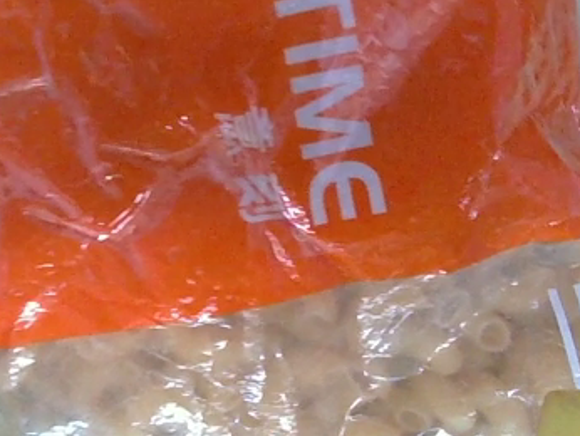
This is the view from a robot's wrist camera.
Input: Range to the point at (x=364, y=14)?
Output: 13.5 centimeters.
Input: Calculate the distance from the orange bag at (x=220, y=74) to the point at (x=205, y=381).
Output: 7.6 centimeters.
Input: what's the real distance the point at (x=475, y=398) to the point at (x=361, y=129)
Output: 7.9 centimeters.
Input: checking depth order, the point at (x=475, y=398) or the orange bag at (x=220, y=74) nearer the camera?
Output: The orange bag at (x=220, y=74).
